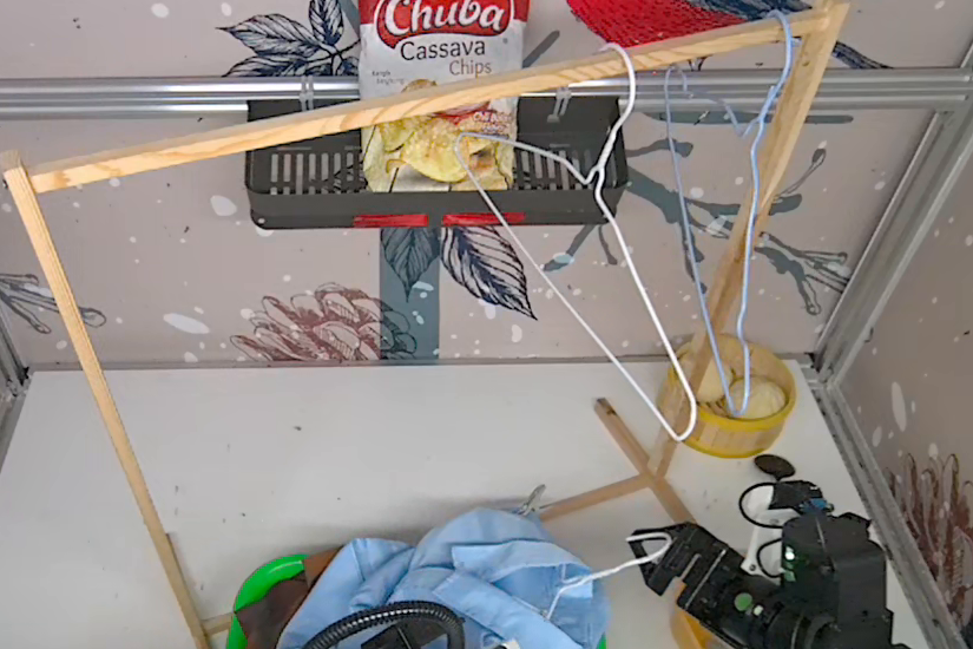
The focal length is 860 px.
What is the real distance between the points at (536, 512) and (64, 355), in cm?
74.0
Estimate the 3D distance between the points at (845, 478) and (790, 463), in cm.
7.2
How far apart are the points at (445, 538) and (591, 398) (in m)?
0.40
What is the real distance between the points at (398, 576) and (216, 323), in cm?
57.1
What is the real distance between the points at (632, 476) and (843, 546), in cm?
50.9
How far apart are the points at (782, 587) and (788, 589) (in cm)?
0.7
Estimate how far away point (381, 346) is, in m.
1.27
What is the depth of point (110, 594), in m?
1.00
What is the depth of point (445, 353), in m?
1.27
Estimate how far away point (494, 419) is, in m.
1.20
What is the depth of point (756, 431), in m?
1.10
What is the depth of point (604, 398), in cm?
117.0
